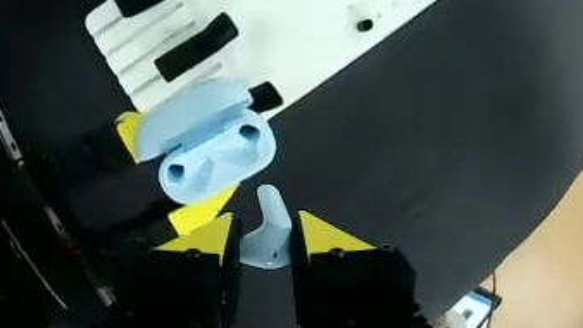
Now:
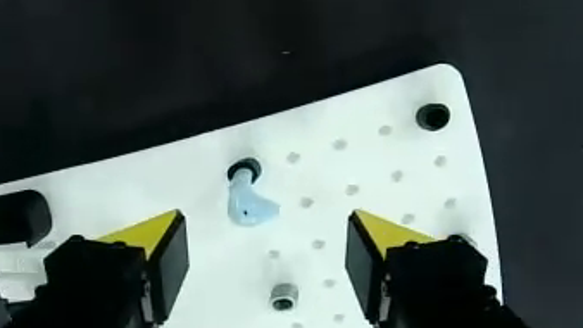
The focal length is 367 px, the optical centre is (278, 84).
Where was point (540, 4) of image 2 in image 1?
out of view
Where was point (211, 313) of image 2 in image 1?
out of view
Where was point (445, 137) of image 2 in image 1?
out of view
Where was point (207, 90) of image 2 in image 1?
out of view
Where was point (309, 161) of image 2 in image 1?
out of view
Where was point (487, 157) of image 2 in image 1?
out of view
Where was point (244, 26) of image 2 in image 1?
out of view
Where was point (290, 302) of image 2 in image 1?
out of view
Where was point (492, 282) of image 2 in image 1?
out of view
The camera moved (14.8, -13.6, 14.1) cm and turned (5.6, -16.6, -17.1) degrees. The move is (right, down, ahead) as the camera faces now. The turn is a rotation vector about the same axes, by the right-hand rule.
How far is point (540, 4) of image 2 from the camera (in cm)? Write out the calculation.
In image 1: out of view, so can't triangulate
Depth ≈ 14.7 cm
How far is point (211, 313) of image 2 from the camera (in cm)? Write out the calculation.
In image 1: out of view, so can't triangulate
Depth ≈ 14.8 cm
